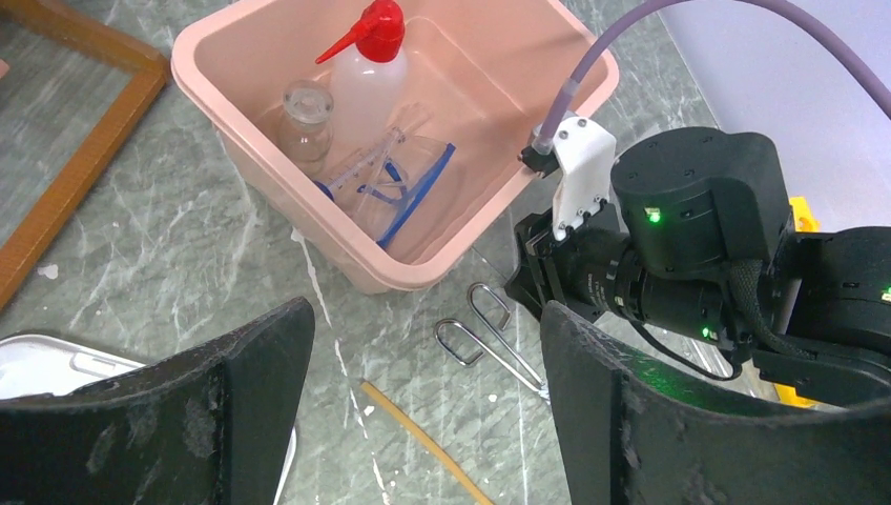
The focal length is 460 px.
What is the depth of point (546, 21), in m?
0.40
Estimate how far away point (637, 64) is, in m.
0.63
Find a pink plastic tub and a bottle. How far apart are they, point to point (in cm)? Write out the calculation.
Pink plastic tub: pixel (496, 49), depth ≈ 44.7 cm
Bottle: pixel (369, 73), depth ≈ 35.1 cm
Difference in the image plane ≈ 12.6 cm
Depth difference = 44.7 - 35.1 = 9.6 cm
Straight-line distance = √(difference in the image plane² + depth difference²) = √(12.6² + 9.6²) = 15.8 cm
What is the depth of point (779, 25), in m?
0.60
